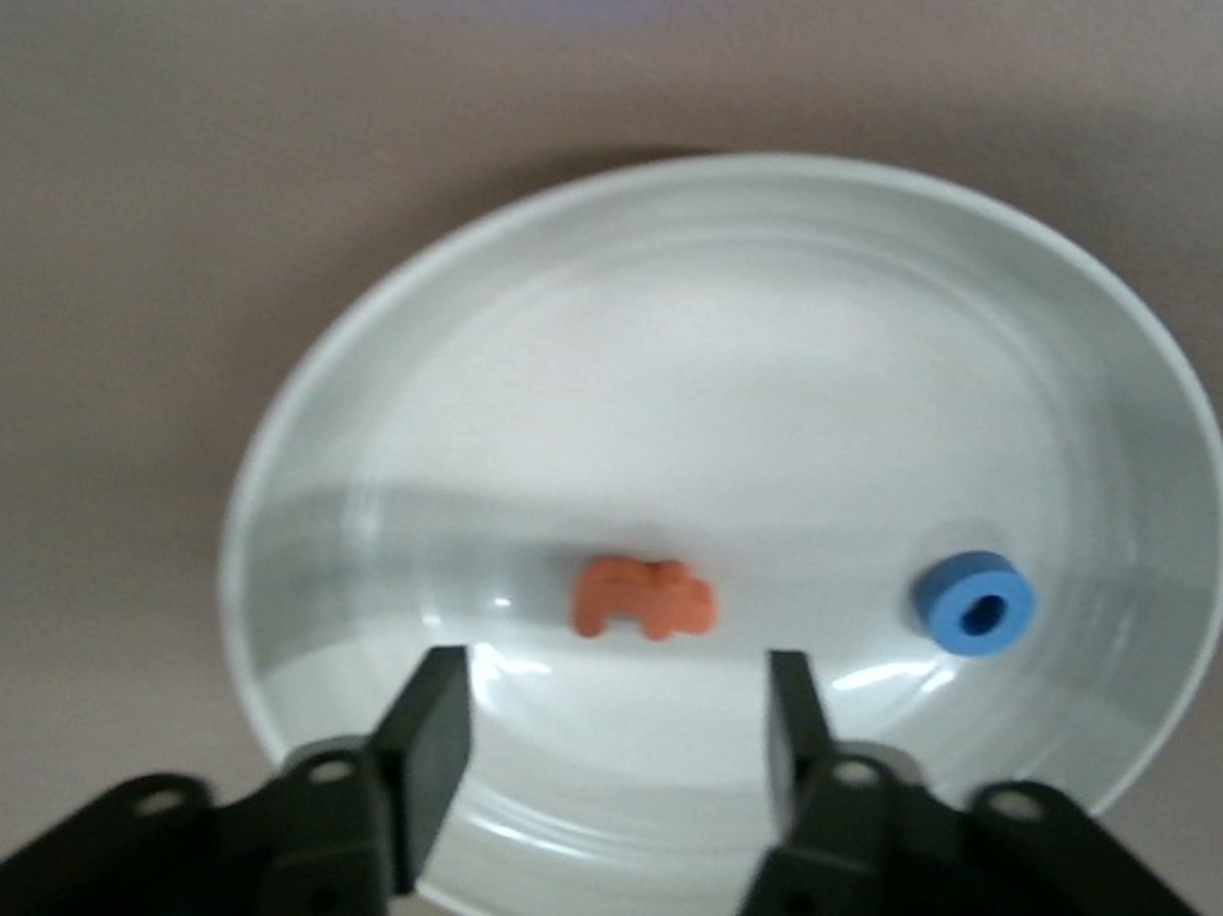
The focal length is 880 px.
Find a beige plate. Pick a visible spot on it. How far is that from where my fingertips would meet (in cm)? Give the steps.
Where the fingertips would meet: at (622, 695), depth ≈ 16.4 cm
Beige plate: at (718, 307), depth ≈ 16.5 cm
Forward = object depth − fingertip depth = 16.5 − 16.4 = 0.1 cm
Right of the fingertips ≈ 1.8 cm
Down from the fingertips ≈ -7.3 cm
Distance = √(forward² + right² + down²) = √(0.1² + 1.8² + (-7.3)²) = 7.5 cm
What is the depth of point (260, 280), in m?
0.163
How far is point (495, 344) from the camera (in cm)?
16.5
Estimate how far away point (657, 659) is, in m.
0.202
